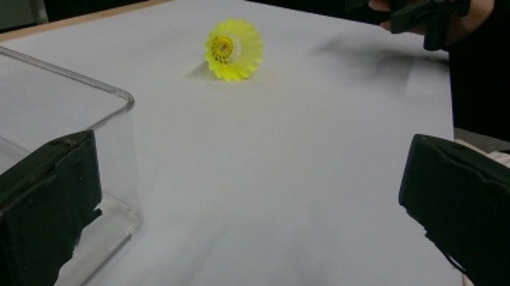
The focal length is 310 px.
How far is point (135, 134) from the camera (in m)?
0.242
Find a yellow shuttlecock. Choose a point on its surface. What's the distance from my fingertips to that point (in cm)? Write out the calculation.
Where the fingertips would meet: pixel (247, 152), depth ≈ 11.4 cm
Yellow shuttlecock: pixel (234, 42), depth ≈ 33.0 cm
Forward = object depth - fingertip depth = 33.0 - 11.4 = 21.6 cm
Right of the fingertips ≈ 0.5 cm
Down from the fingertips ≈ -10.4 cm
Distance = sqrt(forward^2 + right^2 + down^2) = sqrt(21.6^2 + 0.5^2 + (-10.4)^2) = 24.0 cm
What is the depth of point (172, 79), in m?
0.327
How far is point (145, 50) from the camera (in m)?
0.392
